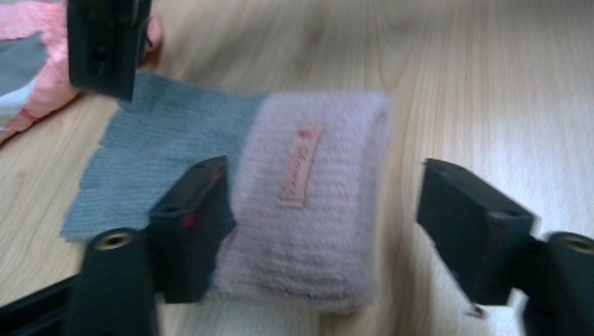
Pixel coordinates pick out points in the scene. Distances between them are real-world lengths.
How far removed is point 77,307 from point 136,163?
0.123m

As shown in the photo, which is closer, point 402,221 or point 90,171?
point 402,221

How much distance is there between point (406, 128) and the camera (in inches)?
5.60

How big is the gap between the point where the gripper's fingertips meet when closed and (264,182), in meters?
0.023

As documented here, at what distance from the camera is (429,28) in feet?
0.552

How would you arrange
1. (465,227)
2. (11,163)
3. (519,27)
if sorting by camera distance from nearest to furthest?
(465,227)
(519,27)
(11,163)

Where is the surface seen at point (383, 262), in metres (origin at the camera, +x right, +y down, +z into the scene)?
(0.033, 0.036, 0.117)

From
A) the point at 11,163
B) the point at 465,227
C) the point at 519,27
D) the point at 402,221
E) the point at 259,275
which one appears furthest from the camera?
the point at 11,163

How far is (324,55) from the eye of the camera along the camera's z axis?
7.03 inches

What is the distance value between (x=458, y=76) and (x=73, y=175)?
0.739 feet

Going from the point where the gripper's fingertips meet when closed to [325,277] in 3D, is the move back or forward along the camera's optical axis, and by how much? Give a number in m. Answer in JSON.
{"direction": "back", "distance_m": 0.021}

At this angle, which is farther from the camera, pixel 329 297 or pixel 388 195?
pixel 388 195

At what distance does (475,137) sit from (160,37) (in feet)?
0.709

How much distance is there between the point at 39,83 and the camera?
0.197 metres

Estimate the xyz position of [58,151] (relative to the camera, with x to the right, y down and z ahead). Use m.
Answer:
(-0.158, -0.011, 0.199)

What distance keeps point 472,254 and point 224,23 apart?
21.6cm

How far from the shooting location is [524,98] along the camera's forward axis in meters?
0.135

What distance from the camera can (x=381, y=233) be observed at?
123 millimetres

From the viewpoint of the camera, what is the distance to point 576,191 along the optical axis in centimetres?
11.2

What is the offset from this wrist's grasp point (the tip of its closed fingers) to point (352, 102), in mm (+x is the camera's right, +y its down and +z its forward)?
(16, -38, 26)

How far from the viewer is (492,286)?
0.070 meters

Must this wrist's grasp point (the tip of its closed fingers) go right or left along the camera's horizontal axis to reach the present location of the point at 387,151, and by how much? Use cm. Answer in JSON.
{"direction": "right", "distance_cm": 3.2}

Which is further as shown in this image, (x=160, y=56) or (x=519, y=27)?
(x=160, y=56)

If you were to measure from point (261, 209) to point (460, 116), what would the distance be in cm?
10.0

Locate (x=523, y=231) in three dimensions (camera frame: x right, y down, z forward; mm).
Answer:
(48, 14, 64)

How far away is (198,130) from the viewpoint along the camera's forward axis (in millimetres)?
162

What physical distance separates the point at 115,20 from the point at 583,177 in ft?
0.563
